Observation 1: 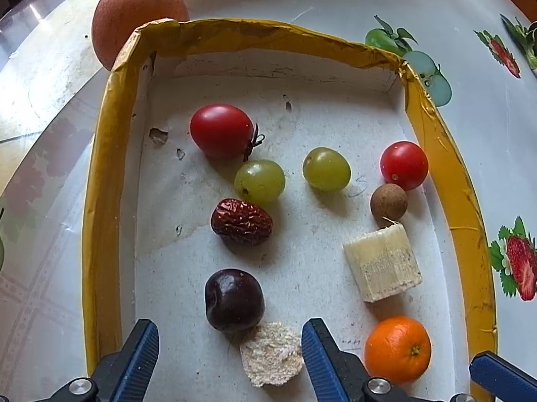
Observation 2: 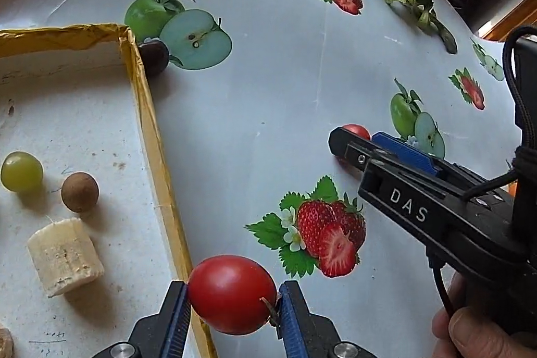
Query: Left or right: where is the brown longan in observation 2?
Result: left
